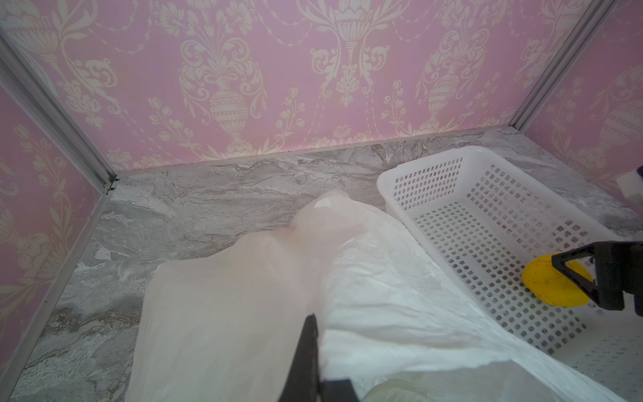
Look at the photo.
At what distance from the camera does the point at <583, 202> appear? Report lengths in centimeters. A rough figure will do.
Roughly 51 centimeters.
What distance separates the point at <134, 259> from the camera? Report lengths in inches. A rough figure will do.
It's 16 inches away.
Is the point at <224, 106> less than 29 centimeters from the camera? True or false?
false
